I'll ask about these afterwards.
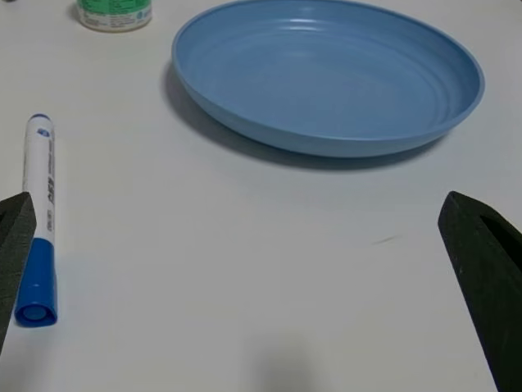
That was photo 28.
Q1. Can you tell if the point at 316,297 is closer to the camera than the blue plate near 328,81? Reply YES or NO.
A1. YES

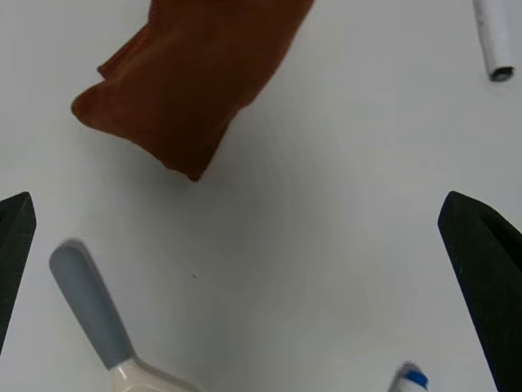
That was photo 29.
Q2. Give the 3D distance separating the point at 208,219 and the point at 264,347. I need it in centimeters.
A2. 9.3 centimeters

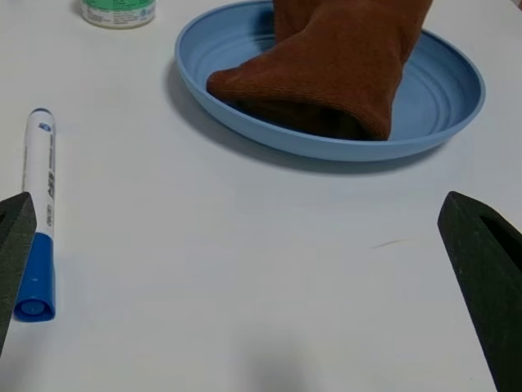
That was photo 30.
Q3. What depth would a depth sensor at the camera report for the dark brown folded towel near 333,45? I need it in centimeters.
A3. 33.6 centimeters

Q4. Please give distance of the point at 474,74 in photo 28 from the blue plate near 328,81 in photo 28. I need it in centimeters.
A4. 9.3 centimeters

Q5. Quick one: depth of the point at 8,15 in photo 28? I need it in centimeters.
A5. 43.9 centimeters

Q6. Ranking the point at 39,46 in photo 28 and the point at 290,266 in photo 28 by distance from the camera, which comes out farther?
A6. The point at 39,46 in photo 28

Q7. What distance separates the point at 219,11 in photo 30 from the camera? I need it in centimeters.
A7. 40.2 centimeters

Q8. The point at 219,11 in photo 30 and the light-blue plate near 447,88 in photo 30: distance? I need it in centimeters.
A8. 17.1 centimeters

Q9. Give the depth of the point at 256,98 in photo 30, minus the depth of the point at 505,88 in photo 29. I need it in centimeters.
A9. -9.8 centimeters

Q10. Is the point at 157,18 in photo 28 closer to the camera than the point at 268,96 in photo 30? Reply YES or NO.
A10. NO

